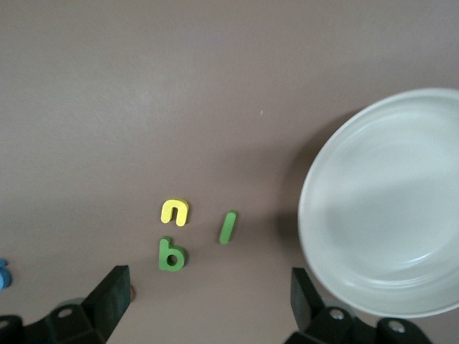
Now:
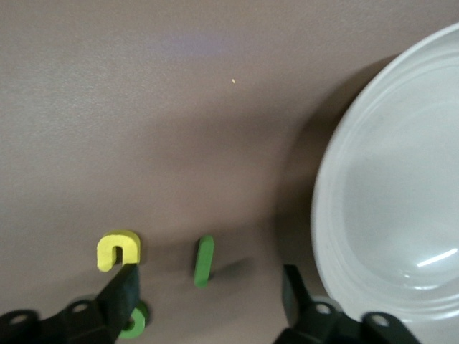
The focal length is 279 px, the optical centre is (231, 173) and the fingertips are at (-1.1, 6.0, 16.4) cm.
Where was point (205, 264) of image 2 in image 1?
[228, 229]
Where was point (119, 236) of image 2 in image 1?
[177, 201]
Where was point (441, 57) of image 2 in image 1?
[401, 110]
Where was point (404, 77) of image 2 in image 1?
[373, 121]
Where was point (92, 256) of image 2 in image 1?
[159, 211]
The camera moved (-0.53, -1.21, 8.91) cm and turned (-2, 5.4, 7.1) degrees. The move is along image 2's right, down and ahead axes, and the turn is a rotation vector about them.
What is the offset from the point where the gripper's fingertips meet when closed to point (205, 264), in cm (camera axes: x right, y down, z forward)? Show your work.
In image 1: (228, 229)
Lens distortion: small
With the camera's turn undone = (228, 229) rotated by (2, -5.4, -7.1) degrees = (208, 221)
Shift in y = 221 − 264 = -43 px
Pixels from centre = 221 − 173 = 48 px
Depth = (focal length × move down − pixels from centre × move ahead) ÷ shift = (279 × (-1.21) − 48 × 8.91) ÷ (-43) = (-337.59 − 427.68) ÷ (-43) = -765.27 ÷ (-43) = 17.8 cm
Right of the camera = (x − centre x) × depth ÷ focal length = (205 − 231) × 17.8 ÷ 279 = -1.7 cm
Down from the camera = (y − centre y) × depth ÷ focal length = (264 − 173) × 17.8 ÷ 279 = 5.8 cm
Offset = (right, down, depth) − fingertips = (-1.7, 5.8, 17.8) − (-1.1, 6.0, 16.4) = (-0.6, -0.2, 1.4) cm
Is that point where the fingertips would close? maybe
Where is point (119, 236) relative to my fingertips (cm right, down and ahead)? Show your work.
In image 1: (177, 201)
Lens distortion: small
With the camera's turn undone = (177, 201) rotated by (2, -5.4, -7.1) degrees = (153, 200)
Shift in y = 200 − 236 = -36 px
Pixels from centre = 200 − 173 = 27 px
Depth = (focal length × move down − pixels from centre × move ahead) ÷ shift = (279 × (-1.21) − 27 × 8.91) ÷ (-36) = (-337.59 − 240.57) ÷ (-36) = -578.16 ÷ (-36) = 16.1 cm
Right of the camera = (x − centre x) × depth ÷ focal length = (119 − 231) × 16.1 ÷ 279 = -6.5 cm
Down from the camera = (y − centre y) × depth ÷ focal length = (236 − 173) × 16.1 ÷ 279 = 3.6 cm
Offset = (right, down, depth) − fingertips = (-6.5, 3.6, 16.1) − (-1.1, 6.0, 16.4) = (-5.4, -2.4, -0.3) cm
Is that point where the fingertips would close? no
